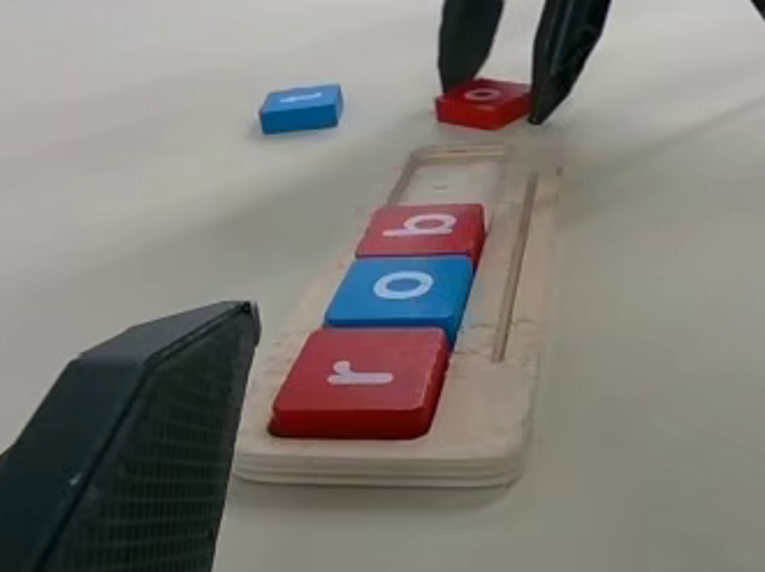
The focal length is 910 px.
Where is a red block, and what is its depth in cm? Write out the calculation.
Location: (360, 383)
Endpoints: (283, 384), (441, 384)
Apparent size = 441 - 283 = 158 px
Real size ≈ 3.2 cm
Distance = focal length × real size / apparent size = 910 × 3.2 / 158 = 18.4 cm
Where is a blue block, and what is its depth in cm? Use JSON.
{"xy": [388, 290], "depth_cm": 21.3}
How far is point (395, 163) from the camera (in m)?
0.33
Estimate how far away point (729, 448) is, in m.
0.17
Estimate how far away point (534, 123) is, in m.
0.34
